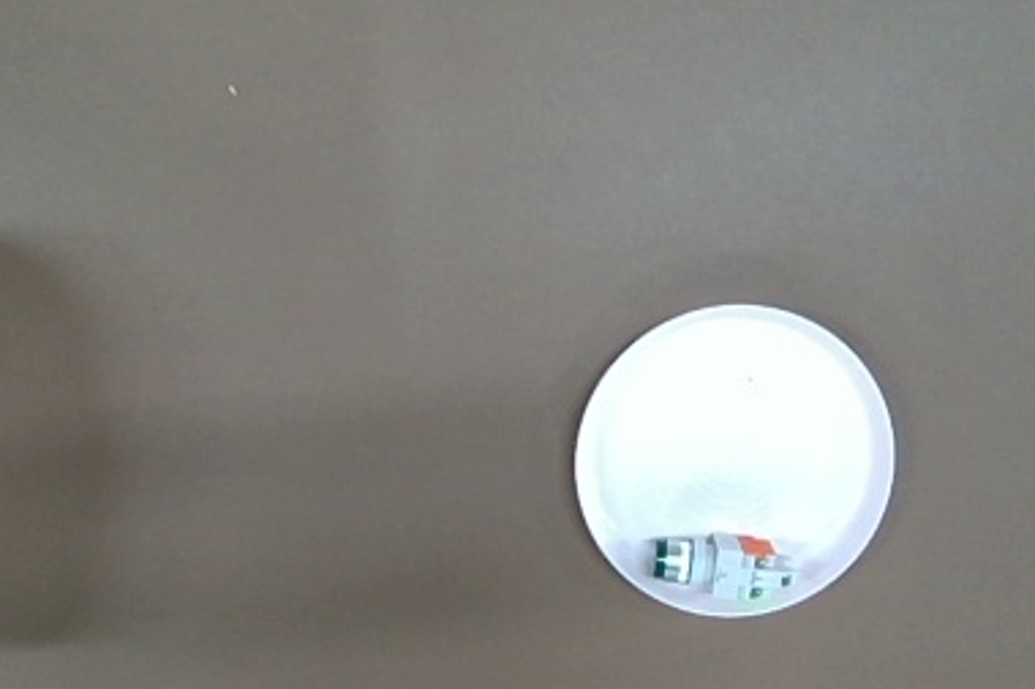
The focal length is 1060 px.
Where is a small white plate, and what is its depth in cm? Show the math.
Pixel: (739, 418)
Edges: (576, 461), (892, 461)
Size in the image = 892 - 576 = 316 px
Physical size ~ 18.5 cm
Depth = focal length * physical size / size in the image = 1060 * 18.5 / 316 = 62.1 cm
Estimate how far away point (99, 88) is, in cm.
59.5
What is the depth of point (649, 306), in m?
0.612
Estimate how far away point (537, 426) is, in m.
0.630
